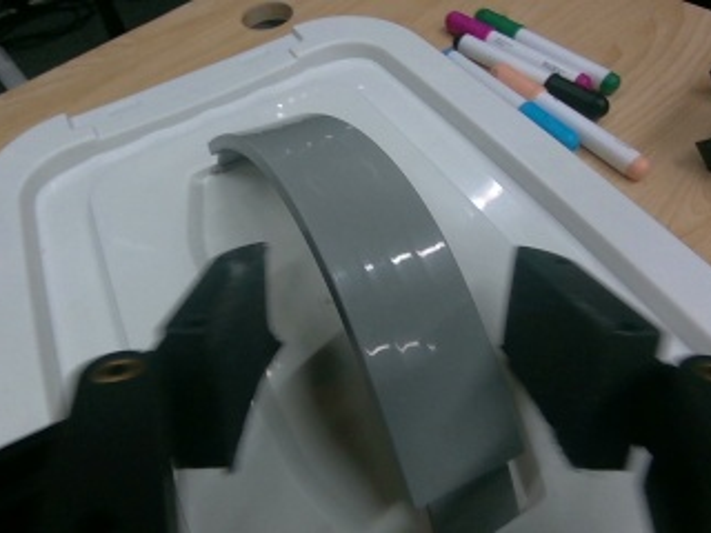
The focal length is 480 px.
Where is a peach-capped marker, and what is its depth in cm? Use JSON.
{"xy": [623, 158], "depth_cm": 29.8}
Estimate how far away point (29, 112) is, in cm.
40.6
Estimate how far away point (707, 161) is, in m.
0.292
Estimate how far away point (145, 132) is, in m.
0.369
